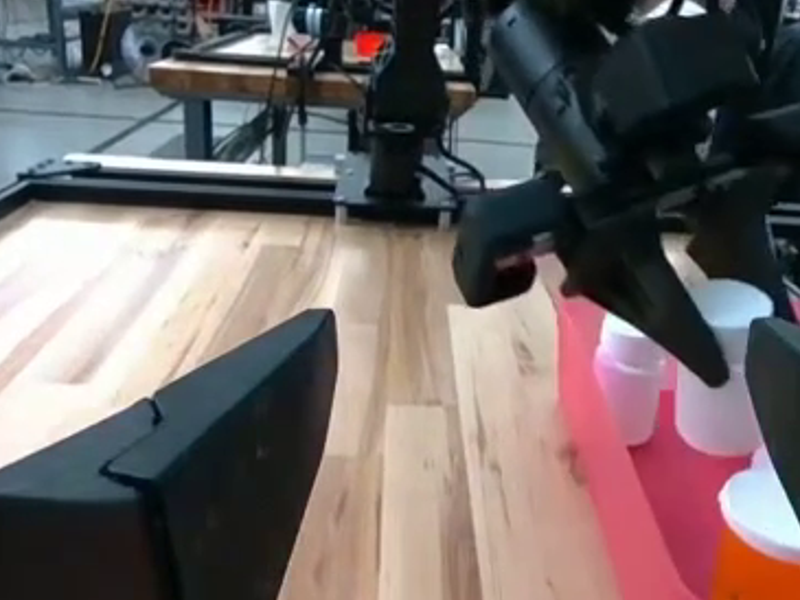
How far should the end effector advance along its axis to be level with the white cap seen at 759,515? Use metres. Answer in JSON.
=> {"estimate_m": 0.121}
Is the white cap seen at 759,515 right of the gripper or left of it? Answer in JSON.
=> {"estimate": "right"}
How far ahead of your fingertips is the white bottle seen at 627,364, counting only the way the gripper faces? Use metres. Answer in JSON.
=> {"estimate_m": 0.252}
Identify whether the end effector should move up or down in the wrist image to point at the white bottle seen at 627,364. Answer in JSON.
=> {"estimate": "down"}
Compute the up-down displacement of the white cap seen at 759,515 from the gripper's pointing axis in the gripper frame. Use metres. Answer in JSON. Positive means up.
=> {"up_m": -0.140}
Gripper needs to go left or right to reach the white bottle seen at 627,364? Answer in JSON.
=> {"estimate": "right"}
